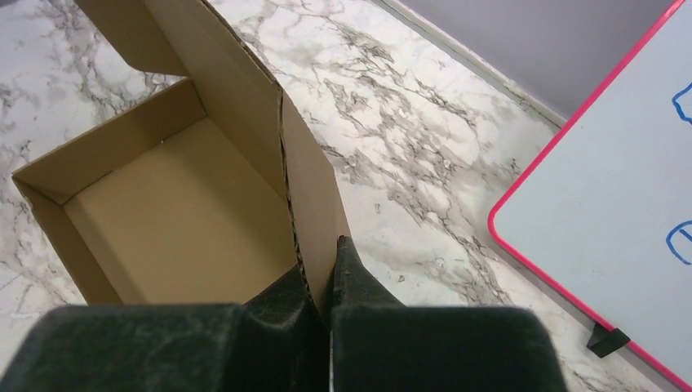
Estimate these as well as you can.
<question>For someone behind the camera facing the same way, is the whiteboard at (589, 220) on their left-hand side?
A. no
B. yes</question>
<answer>A</answer>
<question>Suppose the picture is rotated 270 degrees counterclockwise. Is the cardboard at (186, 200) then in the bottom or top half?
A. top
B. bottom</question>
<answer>A</answer>
